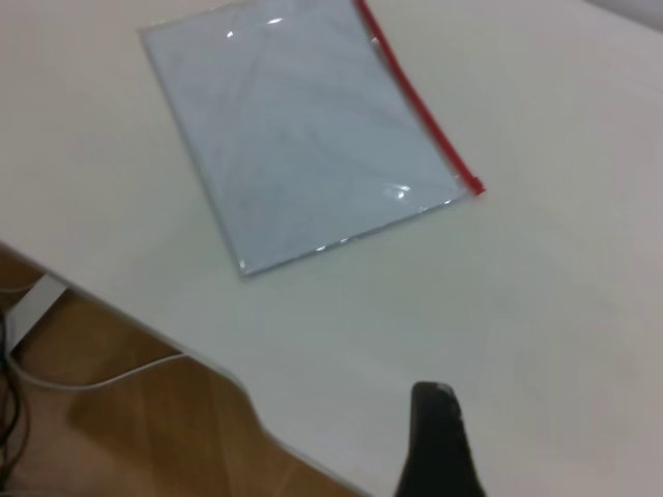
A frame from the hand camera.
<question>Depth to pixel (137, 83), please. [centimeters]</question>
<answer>64.3</answer>
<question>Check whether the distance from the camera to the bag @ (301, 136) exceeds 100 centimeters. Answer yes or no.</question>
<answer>No.</answer>
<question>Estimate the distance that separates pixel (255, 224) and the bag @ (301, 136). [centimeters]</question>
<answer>11.0</answer>
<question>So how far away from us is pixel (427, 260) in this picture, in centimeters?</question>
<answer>55.1</answer>
